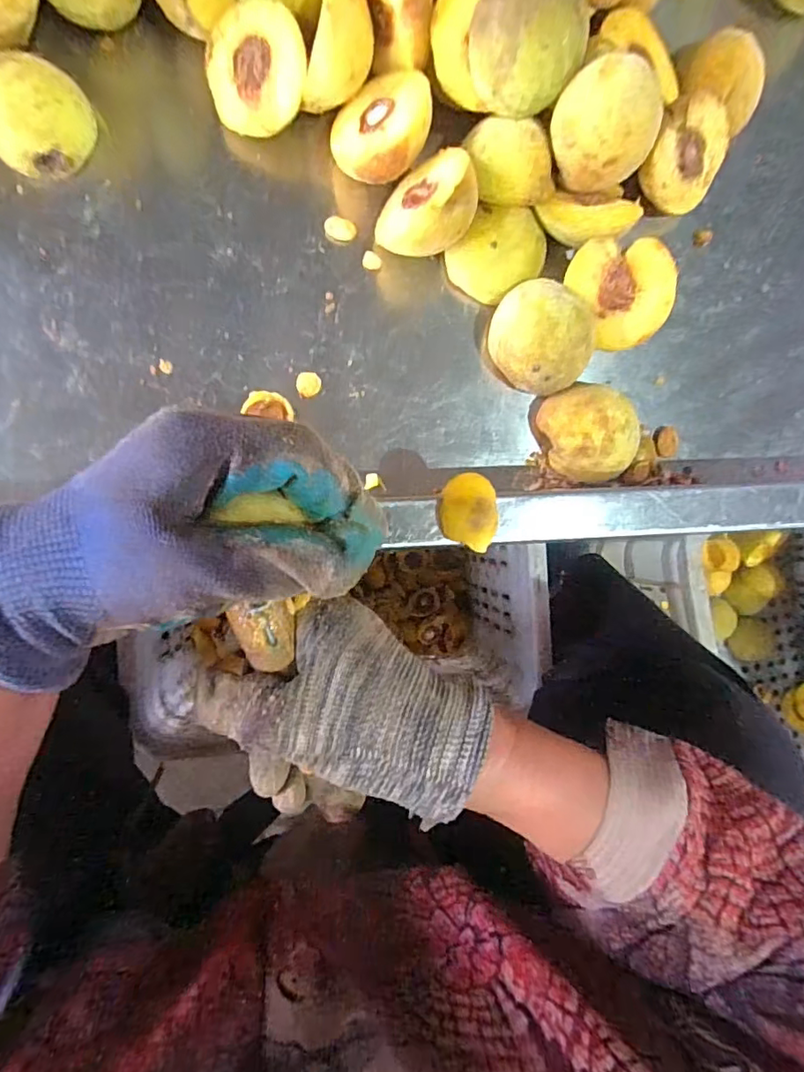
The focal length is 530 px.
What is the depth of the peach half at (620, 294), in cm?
32.3
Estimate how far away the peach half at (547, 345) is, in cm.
31.4
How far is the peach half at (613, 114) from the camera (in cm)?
28.2
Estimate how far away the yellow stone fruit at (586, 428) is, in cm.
32.2
